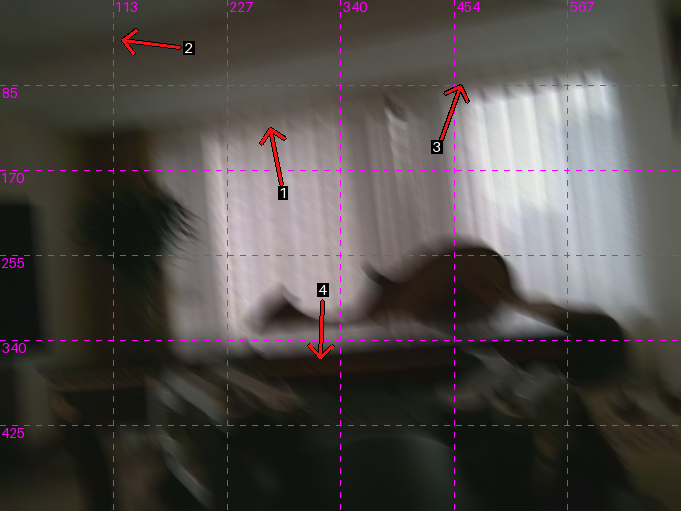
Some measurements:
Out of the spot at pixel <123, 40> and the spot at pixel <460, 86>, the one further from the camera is the spot at pixel <460, 86>.
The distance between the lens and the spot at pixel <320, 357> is 0.86 m.
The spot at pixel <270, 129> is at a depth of 3.19 m.
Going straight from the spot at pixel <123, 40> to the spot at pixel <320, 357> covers 2.43 m.
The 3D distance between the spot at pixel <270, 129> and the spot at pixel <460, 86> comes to 1.43 m.
